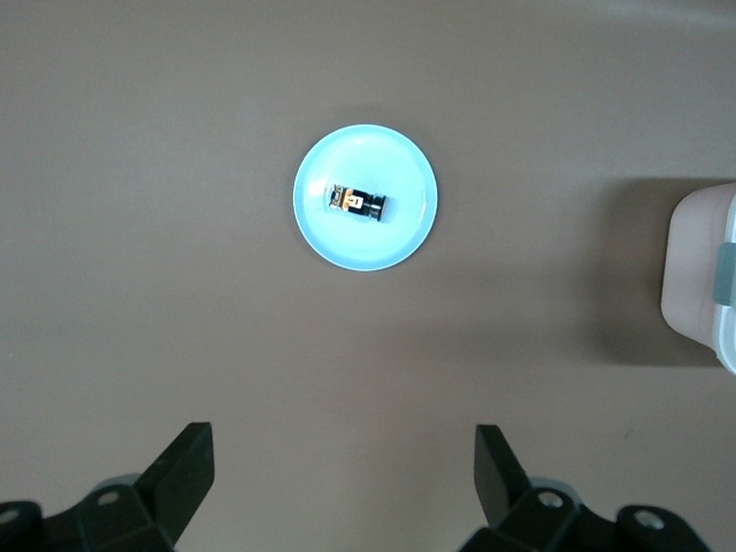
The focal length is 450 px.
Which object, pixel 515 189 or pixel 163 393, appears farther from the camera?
pixel 163 393

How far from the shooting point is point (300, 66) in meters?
0.57

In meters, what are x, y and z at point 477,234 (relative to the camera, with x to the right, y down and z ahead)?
(0.142, -0.063, 0.596)

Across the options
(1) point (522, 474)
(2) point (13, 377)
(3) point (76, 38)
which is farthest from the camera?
(2) point (13, 377)

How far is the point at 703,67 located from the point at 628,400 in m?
0.45

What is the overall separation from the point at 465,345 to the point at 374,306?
0.14 m

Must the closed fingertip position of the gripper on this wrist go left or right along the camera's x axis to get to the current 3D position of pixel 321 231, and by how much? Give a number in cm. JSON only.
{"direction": "left", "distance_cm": 5.6}

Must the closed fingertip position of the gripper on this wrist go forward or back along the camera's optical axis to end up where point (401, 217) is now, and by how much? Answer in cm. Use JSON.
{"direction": "forward", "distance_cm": 42.3}

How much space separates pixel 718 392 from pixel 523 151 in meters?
0.44

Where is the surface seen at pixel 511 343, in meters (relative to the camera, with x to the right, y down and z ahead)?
(0.193, 0.086, 0.616)

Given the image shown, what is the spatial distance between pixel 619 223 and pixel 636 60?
0.21 meters

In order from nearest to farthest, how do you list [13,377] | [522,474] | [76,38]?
[522,474], [76,38], [13,377]

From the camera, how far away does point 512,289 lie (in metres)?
0.61

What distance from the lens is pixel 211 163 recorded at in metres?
0.58

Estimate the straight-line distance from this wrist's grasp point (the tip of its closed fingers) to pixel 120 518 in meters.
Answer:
0.08

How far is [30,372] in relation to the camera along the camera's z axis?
0.62m

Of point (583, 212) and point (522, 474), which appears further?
point (583, 212)

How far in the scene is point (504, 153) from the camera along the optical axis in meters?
0.58

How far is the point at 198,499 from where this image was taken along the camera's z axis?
14.1 cm

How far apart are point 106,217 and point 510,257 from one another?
1.791ft

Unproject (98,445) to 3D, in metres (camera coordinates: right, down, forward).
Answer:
(-0.396, 0.239, 0.640)

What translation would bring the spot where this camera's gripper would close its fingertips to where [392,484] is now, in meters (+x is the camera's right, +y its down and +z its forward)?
(0.041, 0.234, 0.482)

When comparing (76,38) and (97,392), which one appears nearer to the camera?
(76,38)

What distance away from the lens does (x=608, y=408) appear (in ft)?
2.06

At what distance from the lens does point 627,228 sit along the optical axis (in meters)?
0.59

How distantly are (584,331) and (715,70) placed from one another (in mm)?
371

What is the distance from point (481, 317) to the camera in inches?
24.09
